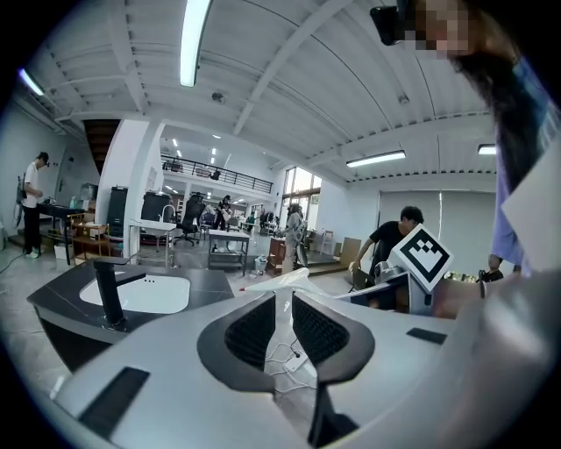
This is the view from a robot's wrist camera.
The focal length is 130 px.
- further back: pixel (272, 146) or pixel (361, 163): pixel (272, 146)
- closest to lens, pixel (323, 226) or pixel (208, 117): pixel (208, 117)
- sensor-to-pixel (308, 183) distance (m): 5.12
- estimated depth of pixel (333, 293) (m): 2.20
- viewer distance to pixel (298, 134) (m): 2.26
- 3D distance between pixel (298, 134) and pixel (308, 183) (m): 2.95
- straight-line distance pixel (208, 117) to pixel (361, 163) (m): 3.02
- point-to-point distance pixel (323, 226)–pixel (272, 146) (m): 3.34
